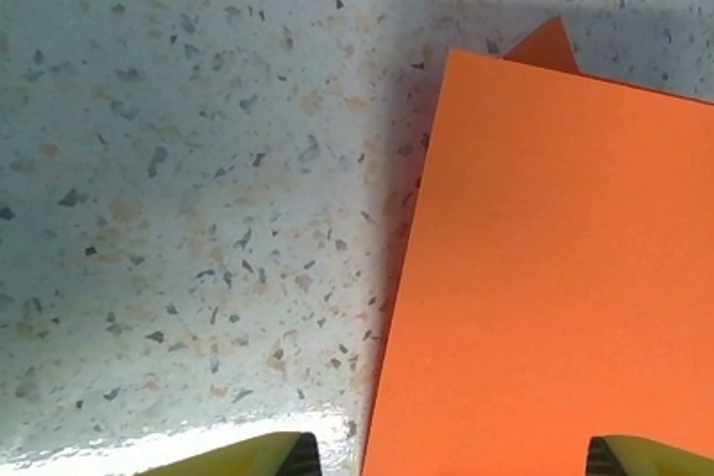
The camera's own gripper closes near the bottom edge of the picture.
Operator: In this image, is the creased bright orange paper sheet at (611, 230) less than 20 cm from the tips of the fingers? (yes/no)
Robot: yes
